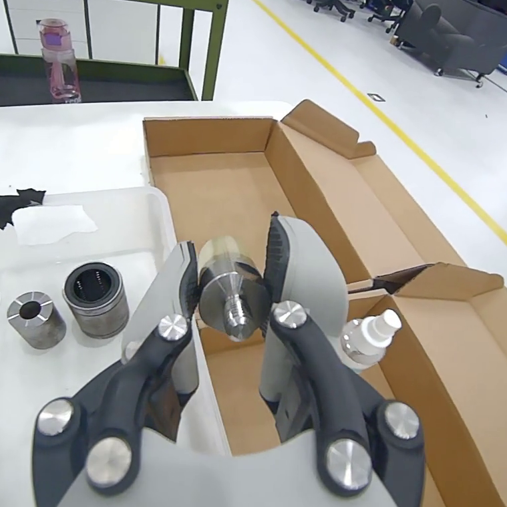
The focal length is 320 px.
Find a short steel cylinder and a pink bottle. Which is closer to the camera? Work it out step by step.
Short steel cylinder: at (35, 321), depth ≈ 28.2 cm
Pink bottle: at (60, 59), depth ≈ 75.4 cm
Compare the depths: 28.2 < 75.4
Closer: short steel cylinder
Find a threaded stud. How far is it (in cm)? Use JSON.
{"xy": [225, 295], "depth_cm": 10.9}
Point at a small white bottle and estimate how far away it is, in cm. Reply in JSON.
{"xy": [370, 338], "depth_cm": 25.4}
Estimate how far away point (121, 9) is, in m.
1.70
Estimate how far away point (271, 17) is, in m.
3.10
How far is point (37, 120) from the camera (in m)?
0.53
